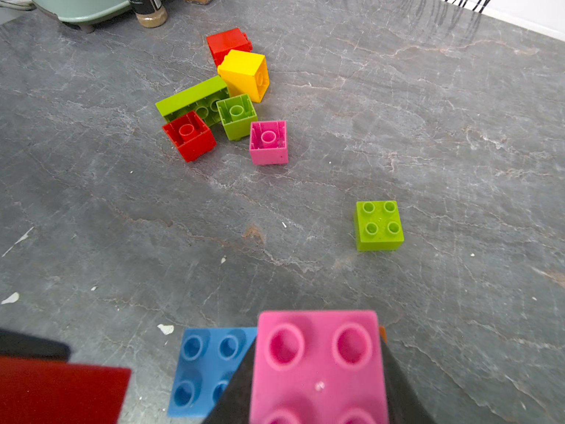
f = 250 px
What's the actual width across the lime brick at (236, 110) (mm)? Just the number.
34
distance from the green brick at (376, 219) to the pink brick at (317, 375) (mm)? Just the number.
138
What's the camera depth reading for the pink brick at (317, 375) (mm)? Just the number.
58
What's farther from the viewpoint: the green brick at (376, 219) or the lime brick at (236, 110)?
lime brick
